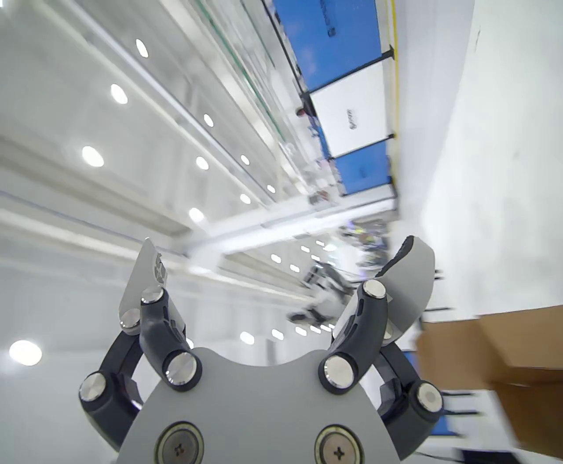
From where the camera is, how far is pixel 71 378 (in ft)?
8.695

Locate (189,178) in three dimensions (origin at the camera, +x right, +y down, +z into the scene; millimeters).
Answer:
(-1625, -1009, 4394)

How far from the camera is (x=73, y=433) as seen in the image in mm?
2452

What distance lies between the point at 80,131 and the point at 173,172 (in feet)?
4.902

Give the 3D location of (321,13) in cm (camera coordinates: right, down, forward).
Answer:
(55.5, -215.9, 194.8)

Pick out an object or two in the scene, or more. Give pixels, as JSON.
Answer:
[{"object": "carton", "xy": [506, 347]}]

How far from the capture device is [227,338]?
4.080 meters

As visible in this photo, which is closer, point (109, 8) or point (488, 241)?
point (488, 241)

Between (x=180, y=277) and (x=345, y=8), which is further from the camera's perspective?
(x=180, y=277)

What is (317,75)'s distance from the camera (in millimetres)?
2501

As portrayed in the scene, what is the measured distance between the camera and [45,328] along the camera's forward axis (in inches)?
102.11

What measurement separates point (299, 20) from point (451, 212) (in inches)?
103.35

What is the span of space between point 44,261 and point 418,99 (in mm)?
4833

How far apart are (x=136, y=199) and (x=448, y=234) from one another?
4.099 metres

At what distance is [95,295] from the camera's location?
10.312 ft

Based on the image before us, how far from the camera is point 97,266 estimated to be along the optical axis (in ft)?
10.687

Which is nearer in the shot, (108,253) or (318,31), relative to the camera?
(318,31)

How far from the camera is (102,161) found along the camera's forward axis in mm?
3141
